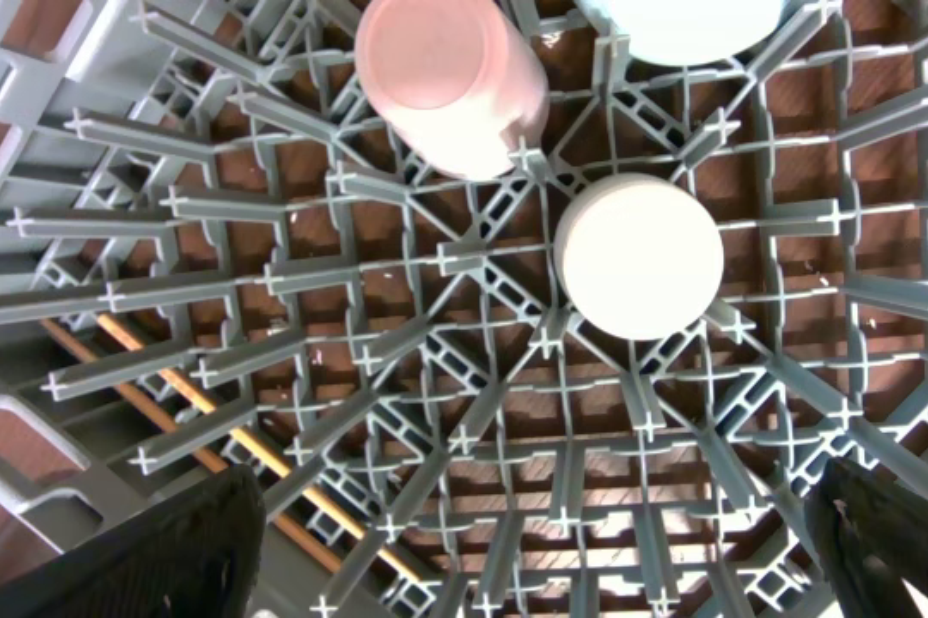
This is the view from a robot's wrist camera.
Question: Is the tool tip left of the pink cup @ column 454, row 83? (yes/no)
Answer: No.

Question: My hand camera: how far up or down to the pink cup @ column 454, row 83 from my aim? Tell me briefly.
Answer: Target offset 0.062 m up.

Question: How much does the wrist need to advance for the fingertips to be even with the pink cup @ column 454, row 83? Tell me briefly.
Answer: Still 0.136 m.

